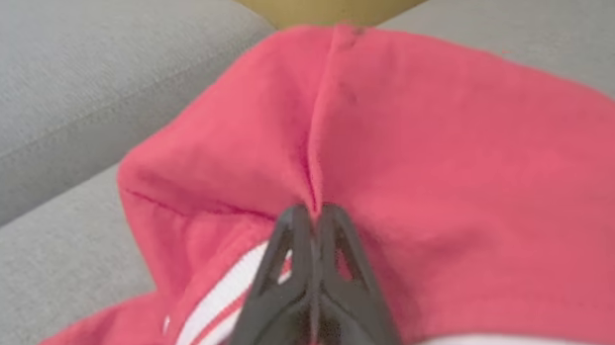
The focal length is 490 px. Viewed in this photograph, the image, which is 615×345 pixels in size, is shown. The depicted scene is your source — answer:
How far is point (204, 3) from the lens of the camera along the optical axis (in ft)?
1.790

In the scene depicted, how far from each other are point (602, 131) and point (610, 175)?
0.013 meters

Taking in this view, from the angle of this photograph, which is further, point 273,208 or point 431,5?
point 431,5

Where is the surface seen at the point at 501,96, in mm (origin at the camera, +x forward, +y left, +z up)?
(121, -49, 19)

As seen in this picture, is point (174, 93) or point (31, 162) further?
point (174, 93)

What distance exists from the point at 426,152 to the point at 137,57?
38.9 cm

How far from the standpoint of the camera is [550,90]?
122 millimetres

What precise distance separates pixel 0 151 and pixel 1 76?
3.37 inches

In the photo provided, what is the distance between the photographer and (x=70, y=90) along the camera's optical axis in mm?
408

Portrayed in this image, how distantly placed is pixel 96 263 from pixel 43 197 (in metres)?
0.201

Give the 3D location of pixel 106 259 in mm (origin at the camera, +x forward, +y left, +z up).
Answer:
(212, 88, -38)

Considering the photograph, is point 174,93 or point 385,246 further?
point 174,93

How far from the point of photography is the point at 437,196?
4.26 inches

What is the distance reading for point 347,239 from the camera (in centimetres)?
9.0

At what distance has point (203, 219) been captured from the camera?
0.426 ft

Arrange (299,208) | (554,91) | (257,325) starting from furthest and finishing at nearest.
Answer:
(554,91), (299,208), (257,325)

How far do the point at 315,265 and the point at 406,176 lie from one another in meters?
0.038

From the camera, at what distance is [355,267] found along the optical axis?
0.280 feet

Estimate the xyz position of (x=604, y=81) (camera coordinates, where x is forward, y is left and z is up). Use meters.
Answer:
(0.286, -0.178, 0.055)

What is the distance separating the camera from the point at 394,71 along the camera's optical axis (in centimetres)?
12.3

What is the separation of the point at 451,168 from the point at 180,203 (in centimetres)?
7.0

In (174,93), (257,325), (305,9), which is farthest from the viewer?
(305,9)

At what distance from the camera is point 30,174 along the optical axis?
37.1 cm
